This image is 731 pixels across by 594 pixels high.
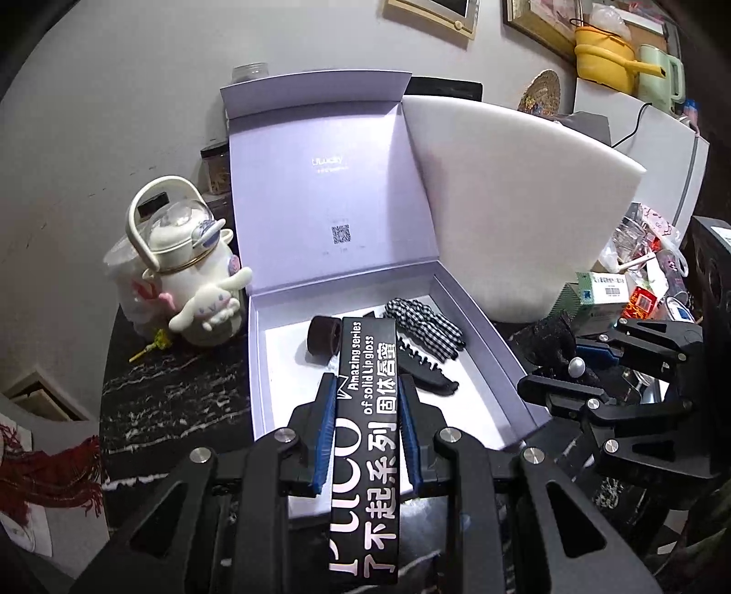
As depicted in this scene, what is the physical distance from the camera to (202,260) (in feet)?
0.758

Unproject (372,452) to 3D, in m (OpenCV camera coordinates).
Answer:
(0.003, 0.053, 0.094)

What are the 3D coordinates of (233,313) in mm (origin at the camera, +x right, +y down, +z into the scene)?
(-133, 4, 264)

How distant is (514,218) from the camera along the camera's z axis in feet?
0.831

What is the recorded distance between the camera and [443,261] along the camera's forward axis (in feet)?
1.072

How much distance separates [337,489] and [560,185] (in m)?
0.298

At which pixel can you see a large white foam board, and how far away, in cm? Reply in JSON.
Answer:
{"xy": [521, 206], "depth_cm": 24.1}

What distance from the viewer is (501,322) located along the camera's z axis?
32.9cm

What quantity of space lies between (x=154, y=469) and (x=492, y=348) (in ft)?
1.187

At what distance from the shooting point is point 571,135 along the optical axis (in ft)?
0.534

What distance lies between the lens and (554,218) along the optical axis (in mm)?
231

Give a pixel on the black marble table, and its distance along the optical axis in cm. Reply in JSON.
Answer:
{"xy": [174, 393], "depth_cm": 25.4}

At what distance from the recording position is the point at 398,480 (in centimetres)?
8.8

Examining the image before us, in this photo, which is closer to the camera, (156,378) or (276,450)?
(276,450)

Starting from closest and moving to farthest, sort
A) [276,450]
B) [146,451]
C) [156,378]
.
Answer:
[276,450] → [146,451] → [156,378]

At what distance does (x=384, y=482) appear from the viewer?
8.7 centimetres

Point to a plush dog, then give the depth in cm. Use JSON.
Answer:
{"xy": [214, 306], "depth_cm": 24.2}

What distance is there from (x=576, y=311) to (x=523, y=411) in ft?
0.479

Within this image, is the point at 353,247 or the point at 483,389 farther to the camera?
the point at 353,247

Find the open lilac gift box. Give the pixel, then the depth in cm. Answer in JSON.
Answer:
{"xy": [484, 329], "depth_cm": 25.9}

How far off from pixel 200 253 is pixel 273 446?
0.220 m

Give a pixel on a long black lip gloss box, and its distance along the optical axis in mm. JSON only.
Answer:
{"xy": [367, 434], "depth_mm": 98}
